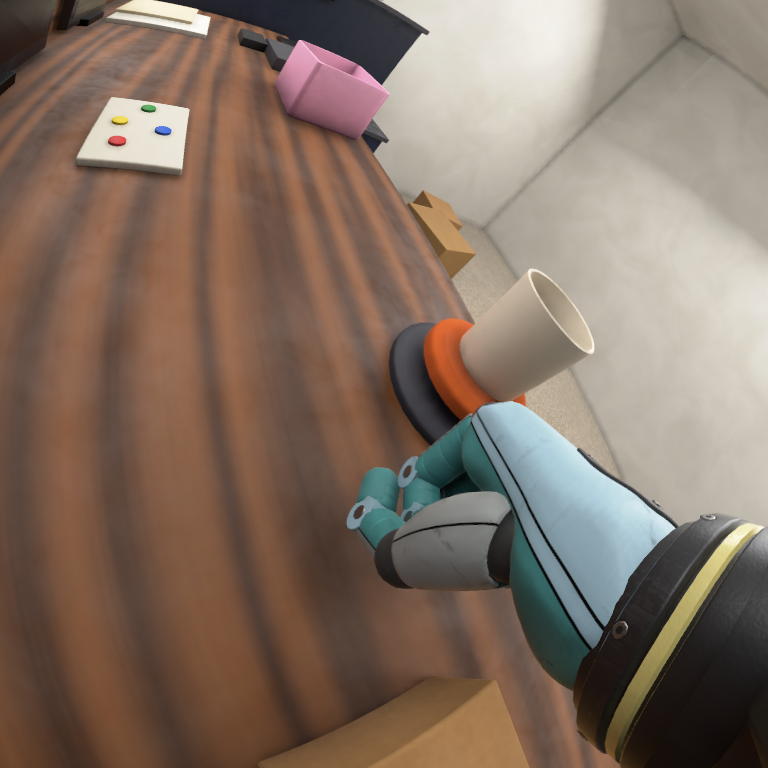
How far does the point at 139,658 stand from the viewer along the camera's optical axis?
3.74 inches

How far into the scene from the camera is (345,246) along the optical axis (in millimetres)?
308

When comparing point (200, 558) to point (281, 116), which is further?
point (281, 116)

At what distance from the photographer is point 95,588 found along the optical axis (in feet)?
0.327

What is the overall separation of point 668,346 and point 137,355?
2.627 meters

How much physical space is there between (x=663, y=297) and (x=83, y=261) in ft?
8.833

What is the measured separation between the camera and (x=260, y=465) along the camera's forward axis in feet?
0.560

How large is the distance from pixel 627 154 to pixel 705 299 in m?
1.177

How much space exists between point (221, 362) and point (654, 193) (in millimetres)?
2853

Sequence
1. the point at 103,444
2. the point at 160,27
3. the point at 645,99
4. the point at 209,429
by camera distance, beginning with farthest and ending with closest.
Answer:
the point at 645,99, the point at 160,27, the point at 209,429, the point at 103,444

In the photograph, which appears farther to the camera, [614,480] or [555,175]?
[555,175]

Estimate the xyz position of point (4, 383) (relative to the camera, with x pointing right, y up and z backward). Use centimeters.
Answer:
(-17.1, 0.0, -10.9)

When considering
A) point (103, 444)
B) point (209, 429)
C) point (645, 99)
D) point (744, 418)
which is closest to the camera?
point (103, 444)

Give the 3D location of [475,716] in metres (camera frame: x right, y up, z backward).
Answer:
(0.038, -0.136, -0.109)

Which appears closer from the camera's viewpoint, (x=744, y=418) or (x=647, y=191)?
(x=744, y=418)

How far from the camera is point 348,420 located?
215 mm

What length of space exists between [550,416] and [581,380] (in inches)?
27.38

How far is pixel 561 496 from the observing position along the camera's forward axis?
0.078 meters

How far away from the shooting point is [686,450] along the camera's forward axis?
1826 mm

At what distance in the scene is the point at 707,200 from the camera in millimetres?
1584

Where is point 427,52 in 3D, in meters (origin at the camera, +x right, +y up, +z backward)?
(0.236, 1.796, -1.485)

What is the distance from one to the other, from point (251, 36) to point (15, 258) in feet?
2.685

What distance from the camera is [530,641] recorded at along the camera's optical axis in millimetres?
69
